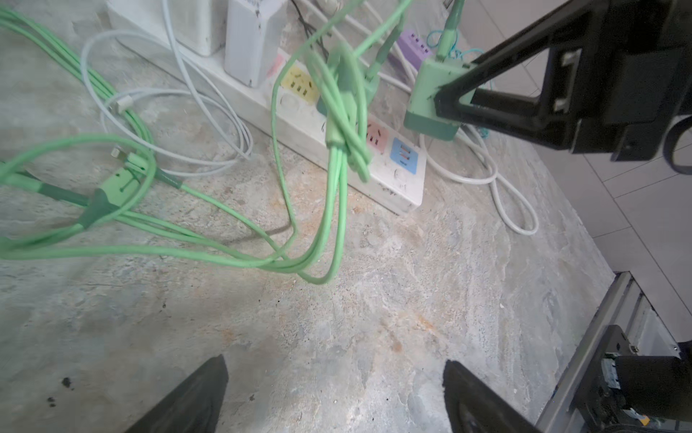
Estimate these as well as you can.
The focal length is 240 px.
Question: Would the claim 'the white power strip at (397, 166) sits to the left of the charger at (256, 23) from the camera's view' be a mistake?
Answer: yes

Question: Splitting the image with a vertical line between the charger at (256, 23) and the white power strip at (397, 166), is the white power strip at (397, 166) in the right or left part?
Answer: right

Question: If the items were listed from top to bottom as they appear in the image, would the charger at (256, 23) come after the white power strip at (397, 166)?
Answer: no

